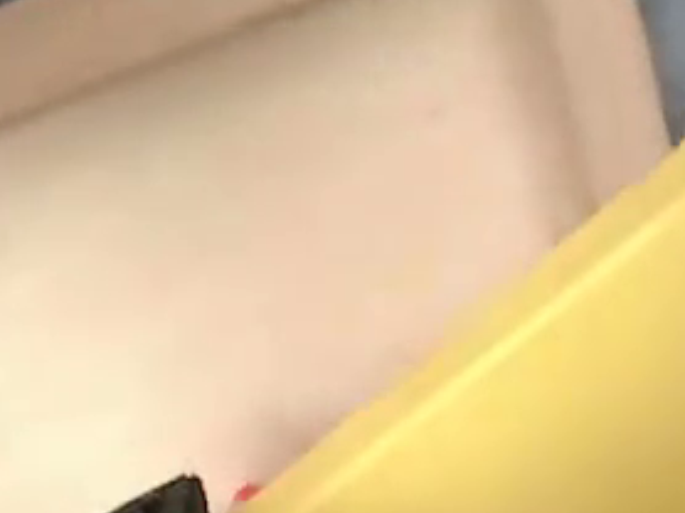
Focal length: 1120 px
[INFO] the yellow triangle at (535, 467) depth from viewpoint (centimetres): 10.8
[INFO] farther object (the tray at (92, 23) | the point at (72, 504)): point at (72, 504)
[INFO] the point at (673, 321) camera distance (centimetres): 10.5
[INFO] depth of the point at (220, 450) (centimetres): 14.0
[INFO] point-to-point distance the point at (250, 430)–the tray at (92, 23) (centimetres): 5.3
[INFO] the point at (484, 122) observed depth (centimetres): 13.0
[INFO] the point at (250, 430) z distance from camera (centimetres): 14.0
